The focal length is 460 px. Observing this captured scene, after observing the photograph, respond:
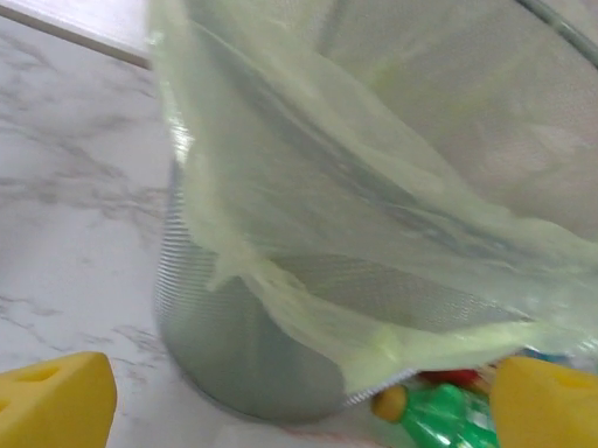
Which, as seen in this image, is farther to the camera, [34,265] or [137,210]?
[137,210]

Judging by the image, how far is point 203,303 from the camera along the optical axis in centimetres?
25.7

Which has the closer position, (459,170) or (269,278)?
(269,278)

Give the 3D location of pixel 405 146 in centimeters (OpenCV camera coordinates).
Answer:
(2.9, -2.1, 12.3)

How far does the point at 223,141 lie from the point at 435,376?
0.340 metres

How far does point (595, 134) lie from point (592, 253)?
0.539 ft

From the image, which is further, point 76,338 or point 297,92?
point 76,338

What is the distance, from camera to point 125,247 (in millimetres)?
401

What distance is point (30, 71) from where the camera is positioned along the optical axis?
48.4 centimetres

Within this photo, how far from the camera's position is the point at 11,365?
0.314 m

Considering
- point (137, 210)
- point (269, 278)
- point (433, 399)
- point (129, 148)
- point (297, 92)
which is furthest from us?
point (129, 148)

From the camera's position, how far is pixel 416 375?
1.347 feet

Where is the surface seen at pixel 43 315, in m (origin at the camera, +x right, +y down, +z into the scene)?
(-0.193, 0.070, 0.342)

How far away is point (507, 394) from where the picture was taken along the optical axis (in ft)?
0.286

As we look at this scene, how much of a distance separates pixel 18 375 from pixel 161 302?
0.859ft

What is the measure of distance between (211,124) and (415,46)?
0.251 meters

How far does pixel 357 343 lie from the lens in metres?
0.186

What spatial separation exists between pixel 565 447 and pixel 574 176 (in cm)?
23.3

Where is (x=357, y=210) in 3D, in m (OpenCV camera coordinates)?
(0.016, -0.004, 0.125)

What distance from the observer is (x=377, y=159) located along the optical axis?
0.385ft

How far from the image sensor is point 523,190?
289 millimetres

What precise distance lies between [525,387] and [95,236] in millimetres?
385

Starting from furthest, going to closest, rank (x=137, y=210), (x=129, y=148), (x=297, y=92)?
(x=129, y=148) → (x=137, y=210) → (x=297, y=92)
